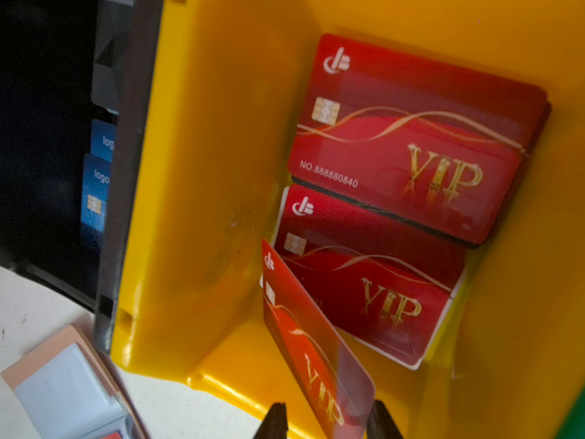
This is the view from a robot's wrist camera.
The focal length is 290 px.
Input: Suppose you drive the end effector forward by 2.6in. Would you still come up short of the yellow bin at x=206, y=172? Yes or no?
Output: No.
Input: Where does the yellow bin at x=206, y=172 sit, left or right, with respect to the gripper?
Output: Left.
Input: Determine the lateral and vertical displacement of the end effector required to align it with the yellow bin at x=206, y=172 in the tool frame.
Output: 1.4in left, 2.6in up.
